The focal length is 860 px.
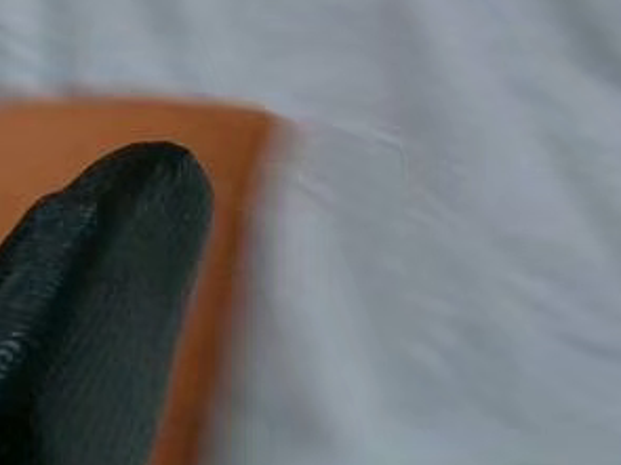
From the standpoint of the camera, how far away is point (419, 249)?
0.425m

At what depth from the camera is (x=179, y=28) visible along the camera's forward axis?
0.648m

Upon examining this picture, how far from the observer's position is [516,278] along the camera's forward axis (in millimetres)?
401

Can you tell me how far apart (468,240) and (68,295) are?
367 mm

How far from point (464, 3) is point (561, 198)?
0.201m

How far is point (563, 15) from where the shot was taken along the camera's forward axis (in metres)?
0.518

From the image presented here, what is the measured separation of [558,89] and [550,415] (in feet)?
0.714

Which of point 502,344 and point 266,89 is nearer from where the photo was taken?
point 502,344

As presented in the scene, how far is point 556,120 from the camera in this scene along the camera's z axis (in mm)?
449

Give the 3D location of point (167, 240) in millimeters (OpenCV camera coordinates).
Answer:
(-15, 1, 94)

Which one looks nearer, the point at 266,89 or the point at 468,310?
the point at 468,310

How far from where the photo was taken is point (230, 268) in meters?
0.427

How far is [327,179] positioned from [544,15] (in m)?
0.185

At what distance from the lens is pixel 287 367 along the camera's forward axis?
1.274ft

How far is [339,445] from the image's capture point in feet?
1.136

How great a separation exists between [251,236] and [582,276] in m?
0.167

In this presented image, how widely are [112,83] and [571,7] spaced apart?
0.325 m

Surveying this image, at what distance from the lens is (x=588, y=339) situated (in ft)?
1.163

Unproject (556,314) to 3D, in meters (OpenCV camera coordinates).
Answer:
(0.109, 0.036, 0.377)

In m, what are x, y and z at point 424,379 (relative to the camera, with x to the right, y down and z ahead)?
(0.048, 0.061, 0.365)
